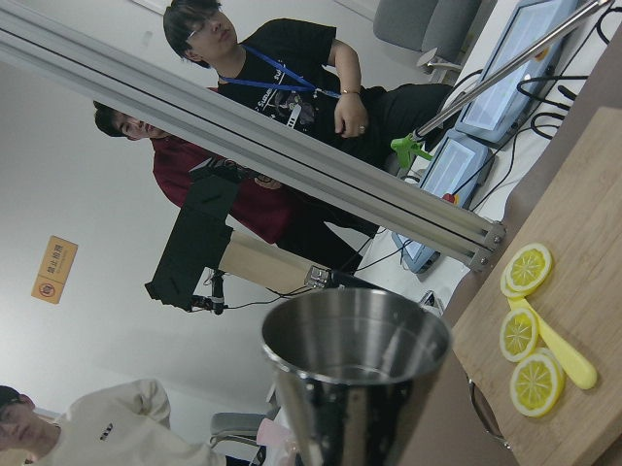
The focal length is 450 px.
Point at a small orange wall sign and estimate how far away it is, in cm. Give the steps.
Position in the image: (53, 273)
Endpoints: (43, 301), (64, 240)
Size in pixels = sqrt((64 - 43)**2 + (301 - 240)**2) = 65 px
Physical size ~ 37.9 cm
Distance = focal length * physical size / size in pixels = 450 * 37.9 / 65 = 262.4 cm
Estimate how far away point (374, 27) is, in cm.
206.7
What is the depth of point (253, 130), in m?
0.525
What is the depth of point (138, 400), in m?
1.704
